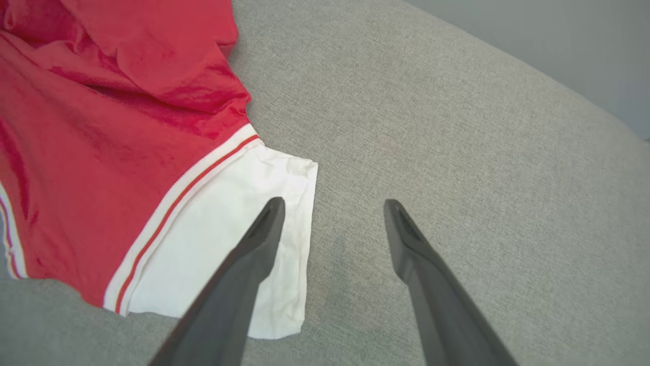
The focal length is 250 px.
Input: If I drew a straight line from the surface at (78,241) to the surface at (603,164), how long would it be? Use a full sentence.
Output: The Euclidean distance from the surface at (78,241) to the surface at (603,164) measures 48.2 centimetres.
Input: If I drew a straight line from the surface at (524,329) to the surface at (311,309), how long would it be? Use a full sentence.
Output: The Euclidean distance from the surface at (524,329) to the surface at (311,309) measures 16.9 centimetres.
Input: If I drew a straight line from the surface at (458,75) to the surface at (453,173), how long would it be? Use a full sentence.
Output: The Euclidean distance from the surface at (458,75) to the surface at (453,173) measures 11.2 centimetres.
Input: Distance of the surface at (311,309) from the lens? Use a full sentence.
Output: Along the camera's viewing axis, the surface at (311,309) is 17.9 centimetres out.
Input: closer one? the surface at (524,329) / the surface at (458,75)
Use a full sentence.
Output: Between the surface at (458,75) and the surface at (524,329), the nearer to the camera turns out to be the surface at (524,329).
